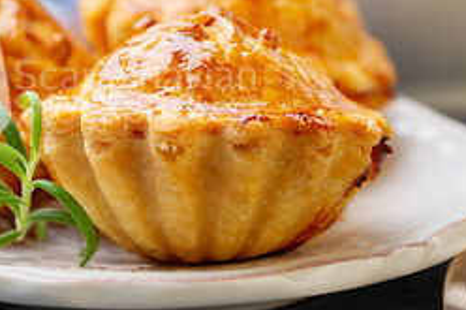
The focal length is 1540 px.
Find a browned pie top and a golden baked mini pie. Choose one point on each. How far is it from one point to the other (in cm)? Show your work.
Browned pie top: pixel (211, 76), depth: about 32.8 cm
Golden baked mini pie: pixel (209, 143), depth: about 31.9 cm
Difference in the image plane: about 1.4 cm
Depth difference = 32.8 - 31.9 = 0.9 cm
Distance = sqrt(difference in the image plane^2 + depth difference^2) = sqrt(1.4^2 + 0.9^2) = 1.7 cm
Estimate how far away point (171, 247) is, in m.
0.337
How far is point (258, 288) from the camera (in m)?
0.316
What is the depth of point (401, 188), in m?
0.365
